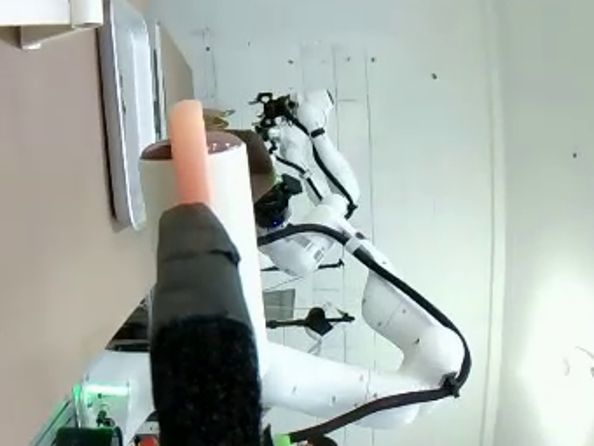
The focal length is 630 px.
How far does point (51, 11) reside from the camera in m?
0.459

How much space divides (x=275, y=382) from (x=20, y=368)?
1.970ft

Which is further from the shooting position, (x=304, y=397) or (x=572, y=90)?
(x=572, y=90)

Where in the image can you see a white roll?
(227, 196)

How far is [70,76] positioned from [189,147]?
2.034 feet

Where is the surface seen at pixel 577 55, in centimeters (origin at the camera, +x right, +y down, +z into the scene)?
(146.6, -89.9, 301.7)

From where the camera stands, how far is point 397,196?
171.71 inches

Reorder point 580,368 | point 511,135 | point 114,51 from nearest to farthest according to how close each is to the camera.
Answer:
point 114,51, point 580,368, point 511,135

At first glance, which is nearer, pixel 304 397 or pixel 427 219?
pixel 304 397

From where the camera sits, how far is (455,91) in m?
4.265

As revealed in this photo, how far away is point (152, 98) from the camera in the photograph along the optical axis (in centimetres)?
125.2

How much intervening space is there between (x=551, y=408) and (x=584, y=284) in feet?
2.743

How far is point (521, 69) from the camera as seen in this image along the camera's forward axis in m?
3.753

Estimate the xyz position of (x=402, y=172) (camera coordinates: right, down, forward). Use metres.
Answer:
(0.736, -0.359, 4.341)

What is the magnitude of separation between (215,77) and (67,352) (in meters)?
3.873

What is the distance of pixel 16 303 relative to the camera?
1.631 ft

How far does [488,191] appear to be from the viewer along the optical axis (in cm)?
432.2

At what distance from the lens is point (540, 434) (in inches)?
138.92
